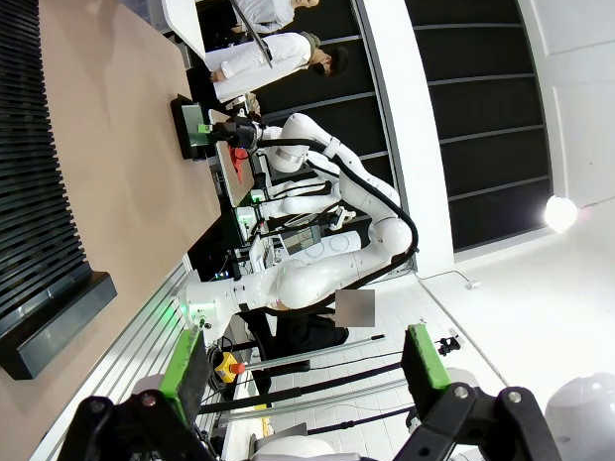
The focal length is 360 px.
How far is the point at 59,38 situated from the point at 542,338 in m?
4.109

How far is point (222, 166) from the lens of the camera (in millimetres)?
1991

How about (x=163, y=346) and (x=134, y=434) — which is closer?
(x=134, y=434)

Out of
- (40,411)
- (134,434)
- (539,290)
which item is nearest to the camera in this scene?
(134,434)

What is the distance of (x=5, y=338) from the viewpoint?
0.667 ft

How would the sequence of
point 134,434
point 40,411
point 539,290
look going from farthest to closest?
point 539,290, point 40,411, point 134,434

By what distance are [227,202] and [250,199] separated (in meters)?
0.630

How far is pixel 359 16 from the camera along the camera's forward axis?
419.7cm

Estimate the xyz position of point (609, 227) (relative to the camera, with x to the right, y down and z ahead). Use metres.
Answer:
(4.331, -0.054, 3.842)

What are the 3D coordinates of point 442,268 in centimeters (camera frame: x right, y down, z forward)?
(195.0, 54.1, 491.1)

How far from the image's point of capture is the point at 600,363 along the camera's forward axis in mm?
2423

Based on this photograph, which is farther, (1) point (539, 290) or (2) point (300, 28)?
(2) point (300, 28)

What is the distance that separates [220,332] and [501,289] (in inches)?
160.02

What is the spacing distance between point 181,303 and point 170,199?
1.266ft

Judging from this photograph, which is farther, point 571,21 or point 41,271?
point 571,21

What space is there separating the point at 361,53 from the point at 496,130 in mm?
2262

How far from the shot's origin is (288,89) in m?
4.464

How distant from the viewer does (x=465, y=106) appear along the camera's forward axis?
14.857ft

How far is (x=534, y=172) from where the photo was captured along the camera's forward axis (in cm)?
486.8

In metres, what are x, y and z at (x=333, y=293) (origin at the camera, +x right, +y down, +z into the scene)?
(0.082, 0.197, 1.102)

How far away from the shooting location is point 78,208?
0.394m

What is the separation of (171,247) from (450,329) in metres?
3.436

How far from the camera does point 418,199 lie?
4.651 metres
